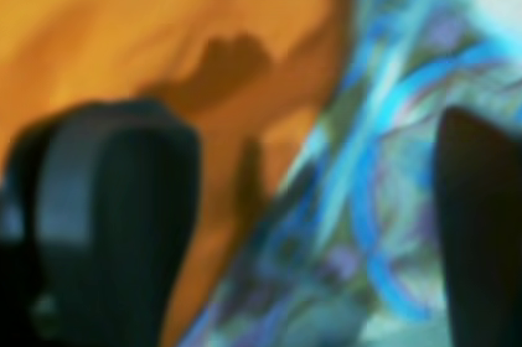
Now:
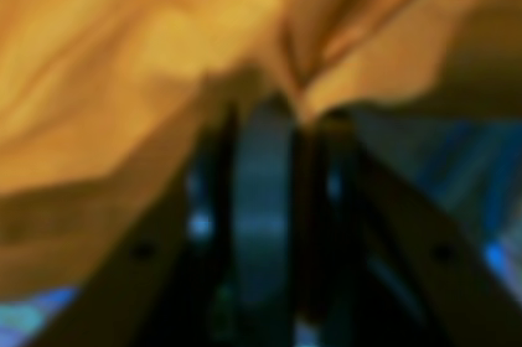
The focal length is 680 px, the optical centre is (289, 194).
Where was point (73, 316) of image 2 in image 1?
on the gripper
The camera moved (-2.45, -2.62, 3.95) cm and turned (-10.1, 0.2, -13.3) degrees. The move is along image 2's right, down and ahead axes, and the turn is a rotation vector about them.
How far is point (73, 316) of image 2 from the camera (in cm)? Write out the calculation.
In image 1: it moves with the camera, so can't triangulate
Depth ≈ 7.4 cm
